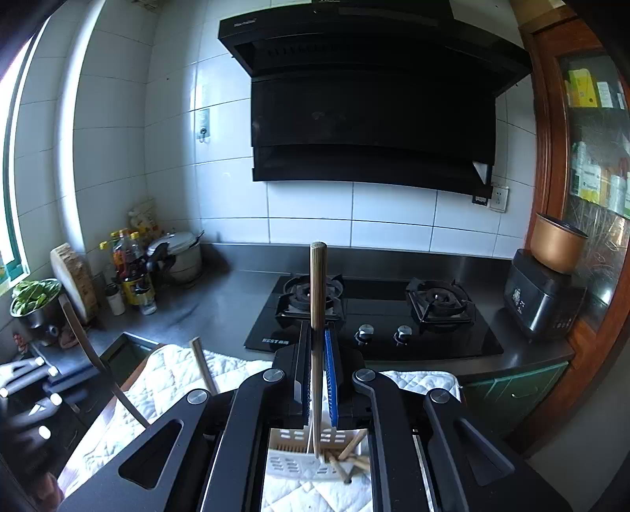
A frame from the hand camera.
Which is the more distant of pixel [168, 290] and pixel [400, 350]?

pixel [168, 290]

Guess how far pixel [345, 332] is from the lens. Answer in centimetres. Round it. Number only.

66

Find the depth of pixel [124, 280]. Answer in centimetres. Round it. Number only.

68

